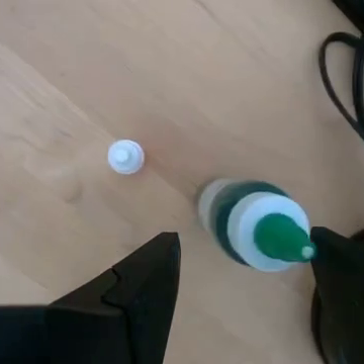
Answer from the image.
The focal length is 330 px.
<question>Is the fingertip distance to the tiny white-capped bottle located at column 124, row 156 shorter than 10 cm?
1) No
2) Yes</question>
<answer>2) Yes</answer>
